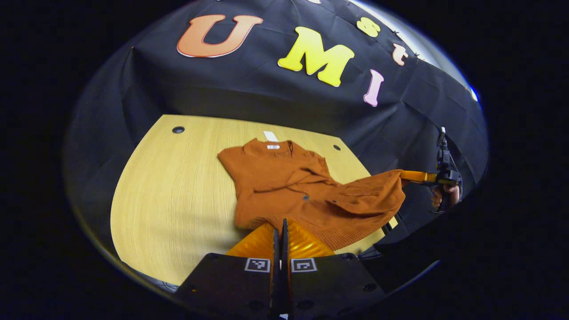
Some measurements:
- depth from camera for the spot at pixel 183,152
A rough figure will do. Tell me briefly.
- 39 cm, roughly.
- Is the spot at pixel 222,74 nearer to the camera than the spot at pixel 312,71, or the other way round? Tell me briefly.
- It looks like the spot at pixel 222,74 is nearer.
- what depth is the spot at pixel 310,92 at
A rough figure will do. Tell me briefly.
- Looks like 63 cm.
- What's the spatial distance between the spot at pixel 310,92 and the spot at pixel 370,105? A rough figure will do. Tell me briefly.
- 47 cm
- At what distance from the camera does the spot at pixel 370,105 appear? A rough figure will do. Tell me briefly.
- Its depth is about 76 cm.
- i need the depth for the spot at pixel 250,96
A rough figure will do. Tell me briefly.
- 57 cm.
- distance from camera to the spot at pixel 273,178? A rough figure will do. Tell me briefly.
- Looks like 43 cm.
